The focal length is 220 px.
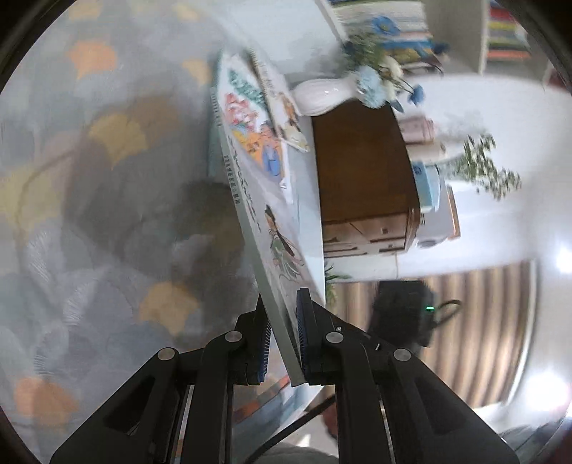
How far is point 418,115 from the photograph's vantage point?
557 mm

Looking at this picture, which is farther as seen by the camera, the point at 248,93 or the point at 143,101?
the point at 248,93

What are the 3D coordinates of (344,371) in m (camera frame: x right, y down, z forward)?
(0.020, 0.044, 0.060)

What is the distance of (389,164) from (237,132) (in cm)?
37.4

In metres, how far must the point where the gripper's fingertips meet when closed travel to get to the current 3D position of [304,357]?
0.057

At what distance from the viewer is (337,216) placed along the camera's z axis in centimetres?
50.7

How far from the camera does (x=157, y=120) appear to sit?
15.0 cm

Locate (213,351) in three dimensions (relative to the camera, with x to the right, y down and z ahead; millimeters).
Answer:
(-26, 41, 70)

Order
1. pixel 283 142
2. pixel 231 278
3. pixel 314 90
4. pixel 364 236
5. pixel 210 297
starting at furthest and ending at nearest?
pixel 364 236, pixel 314 90, pixel 283 142, pixel 231 278, pixel 210 297

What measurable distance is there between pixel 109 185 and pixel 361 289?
1816 millimetres

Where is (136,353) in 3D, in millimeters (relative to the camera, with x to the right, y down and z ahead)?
(-110, 87, 121)

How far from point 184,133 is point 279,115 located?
0.688 ft

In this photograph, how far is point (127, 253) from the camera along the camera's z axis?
13.0 centimetres

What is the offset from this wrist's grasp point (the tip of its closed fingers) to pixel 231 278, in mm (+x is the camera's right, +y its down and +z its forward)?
(-55, 8, 95)

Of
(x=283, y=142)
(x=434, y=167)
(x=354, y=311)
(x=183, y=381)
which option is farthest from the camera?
(x=354, y=311)

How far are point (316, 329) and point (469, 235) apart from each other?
1.810 m

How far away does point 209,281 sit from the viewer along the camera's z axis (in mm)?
198

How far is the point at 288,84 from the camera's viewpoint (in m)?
0.453

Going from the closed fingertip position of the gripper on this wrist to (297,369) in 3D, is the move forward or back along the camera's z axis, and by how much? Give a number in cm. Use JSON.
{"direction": "back", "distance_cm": 5.4}

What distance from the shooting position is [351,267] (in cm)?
175.6

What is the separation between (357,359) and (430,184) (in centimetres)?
58.4

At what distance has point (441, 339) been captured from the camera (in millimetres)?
1252

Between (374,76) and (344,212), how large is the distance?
32.6cm

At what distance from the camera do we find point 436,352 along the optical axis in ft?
4.103

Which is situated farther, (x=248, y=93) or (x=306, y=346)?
(x=248, y=93)

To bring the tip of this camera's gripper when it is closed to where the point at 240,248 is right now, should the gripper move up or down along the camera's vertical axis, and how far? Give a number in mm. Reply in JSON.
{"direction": "up", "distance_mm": 23}

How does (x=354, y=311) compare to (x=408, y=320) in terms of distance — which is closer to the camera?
(x=408, y=320)
